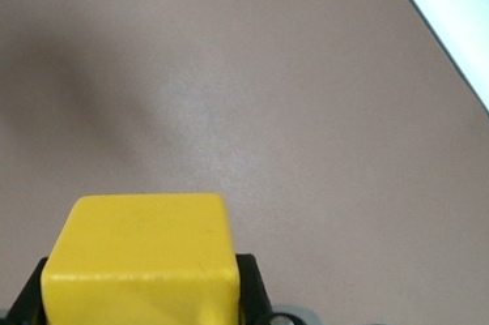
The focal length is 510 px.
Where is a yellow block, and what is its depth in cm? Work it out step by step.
Pixel: (141, 273)
Edges: (43, 300), (237, 300)
Size in pixels = 237 - 43 = 194 px
Real size ≈ 4.8 cm
Distance from the camera = focal length · real size / size in pixels = 510 · 4.8 / 194 = 12.6 cm
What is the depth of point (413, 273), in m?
0.358
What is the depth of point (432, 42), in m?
0.348
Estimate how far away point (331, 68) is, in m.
0.341
